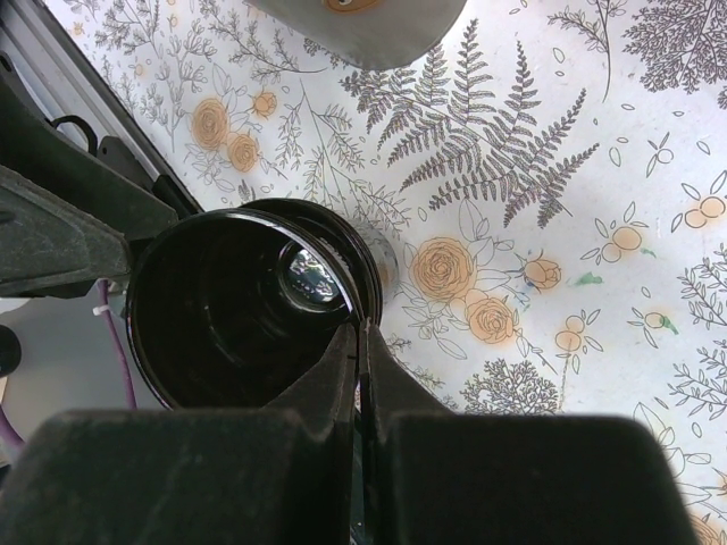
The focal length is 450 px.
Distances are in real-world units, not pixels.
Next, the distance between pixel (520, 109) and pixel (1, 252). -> 23.6 centimeters
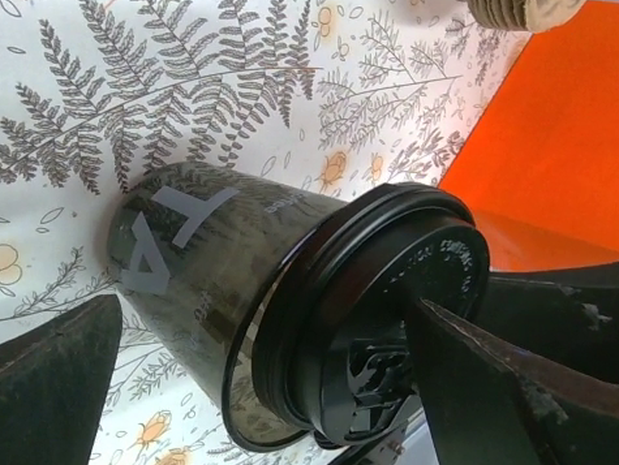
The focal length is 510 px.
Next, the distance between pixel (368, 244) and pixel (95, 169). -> 10.9 centimeters
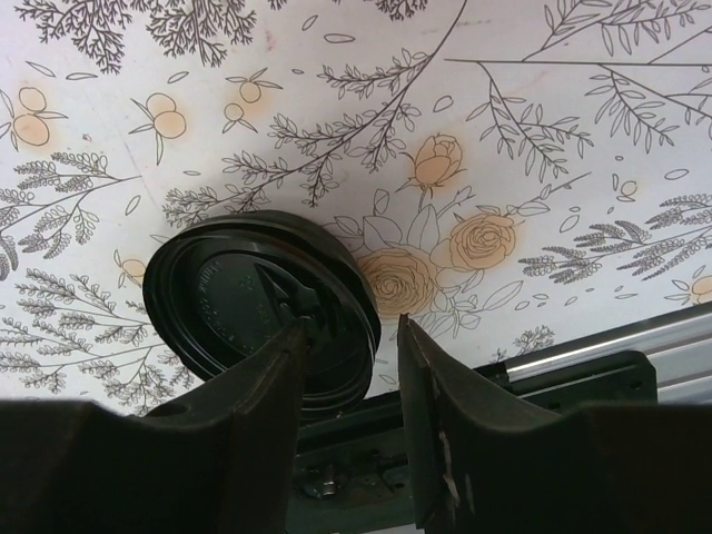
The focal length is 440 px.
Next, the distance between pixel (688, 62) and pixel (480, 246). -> 8.8 centimeters
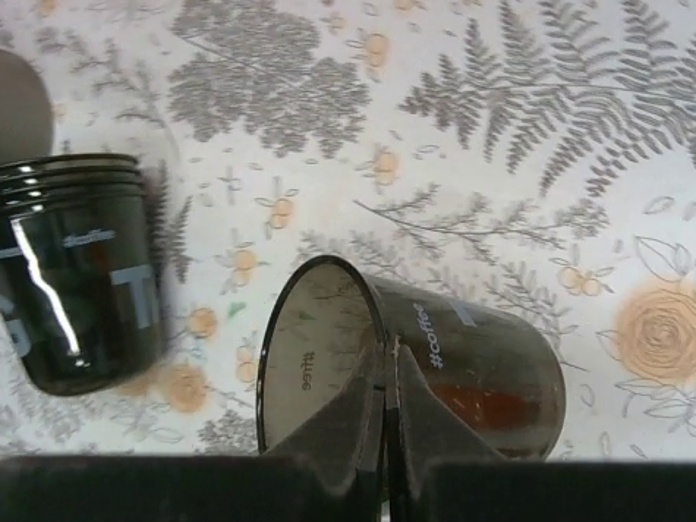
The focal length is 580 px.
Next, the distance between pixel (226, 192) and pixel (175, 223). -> 3.7 centimeters
